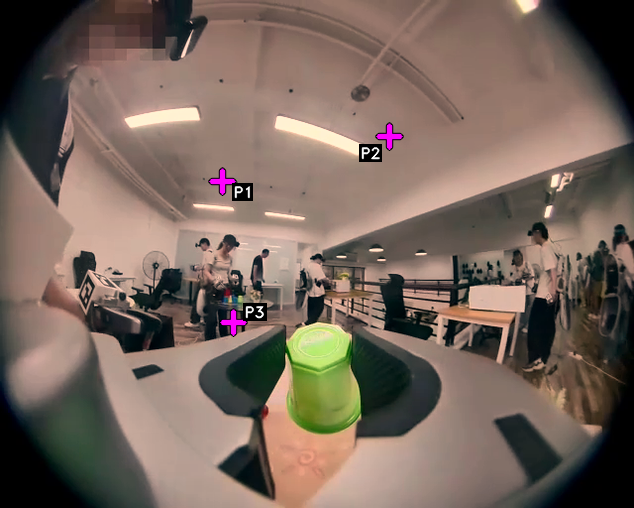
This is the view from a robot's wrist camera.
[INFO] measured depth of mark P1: 12.8 feet
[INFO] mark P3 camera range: 9.3 feet
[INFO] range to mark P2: 7.3 feet
